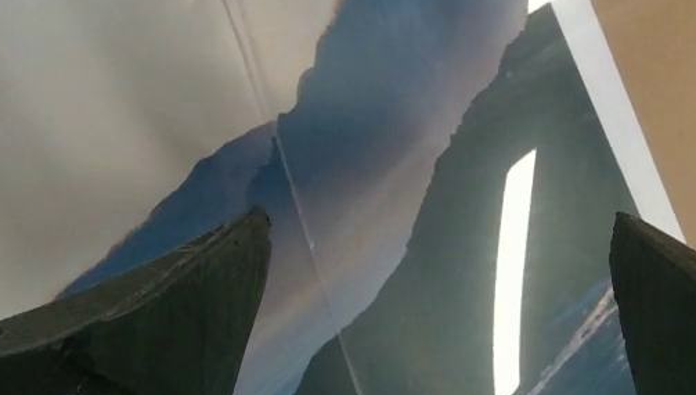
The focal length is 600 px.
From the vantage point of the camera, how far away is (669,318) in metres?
0.10

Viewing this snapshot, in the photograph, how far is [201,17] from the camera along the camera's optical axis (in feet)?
0.49

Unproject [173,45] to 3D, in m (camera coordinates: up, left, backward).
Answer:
(0.037, 0.041, -0.150)

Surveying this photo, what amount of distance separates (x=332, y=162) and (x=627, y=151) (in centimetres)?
12.3

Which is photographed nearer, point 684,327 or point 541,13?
point 684,327

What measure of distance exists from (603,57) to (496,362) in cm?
11.9

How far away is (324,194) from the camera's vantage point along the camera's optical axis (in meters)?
0.18

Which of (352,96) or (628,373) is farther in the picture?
(628,373)

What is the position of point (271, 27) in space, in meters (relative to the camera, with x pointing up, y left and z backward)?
(0.044, 0.019, -0.157)

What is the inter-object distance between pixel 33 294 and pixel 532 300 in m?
0.16

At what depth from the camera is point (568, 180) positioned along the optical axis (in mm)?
213

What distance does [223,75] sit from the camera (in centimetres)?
15.6

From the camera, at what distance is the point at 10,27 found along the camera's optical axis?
0.449 ft

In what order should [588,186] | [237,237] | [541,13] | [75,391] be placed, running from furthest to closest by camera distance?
[588,186]
[541,13]
[237,237]
[75,391]

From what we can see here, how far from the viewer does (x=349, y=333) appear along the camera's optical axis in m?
0.19

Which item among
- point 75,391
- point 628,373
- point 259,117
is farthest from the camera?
point 628,373

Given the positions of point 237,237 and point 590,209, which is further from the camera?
point 590,209

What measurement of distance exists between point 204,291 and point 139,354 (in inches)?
0.93

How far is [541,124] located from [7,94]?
0.15 metres

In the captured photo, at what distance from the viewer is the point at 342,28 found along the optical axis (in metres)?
0.16

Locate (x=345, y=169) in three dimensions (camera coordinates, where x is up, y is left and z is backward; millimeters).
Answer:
(8, 0, -177)

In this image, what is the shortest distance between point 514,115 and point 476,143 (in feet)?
0.06

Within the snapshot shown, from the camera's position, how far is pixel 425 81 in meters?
0.18
